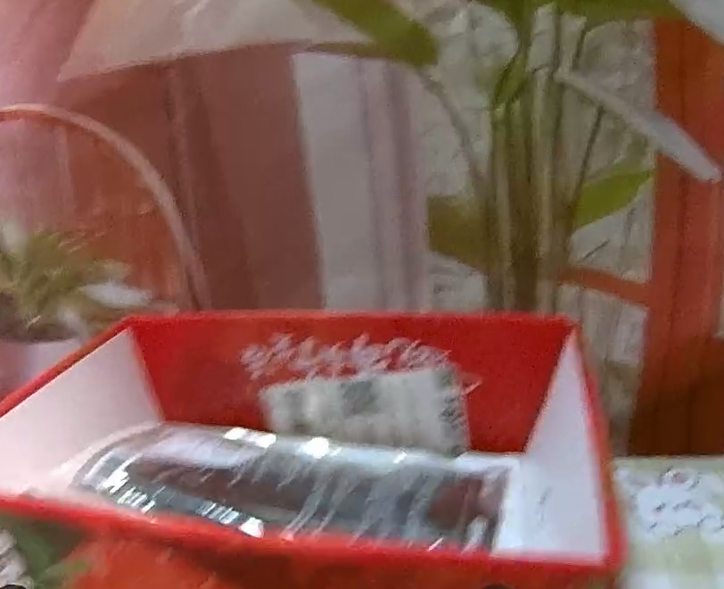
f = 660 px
Query: How do the point at (628, 494) and the point at (302, 300) compare, which is closer to the camera?
Options: the point at (302, 300) | the point at (628, 494)
Result: the point at (628, 494)
Query: Could you check if the point at (467, 211) is closer to the camera than 100 cm?
Options: No | Yes
Result: Yes
Query: Determine the distance from the point at (467, 211) to the point at (575, 93).
Options: 8.7 cm | 13.5 cm
Result: 13.5 cm
Query: How far does the point at (575, 93) lie from the point of view of this shot?
Options: 48.6 cm | 27.0 cm | 87.5 cm
Result: 48.6 cm
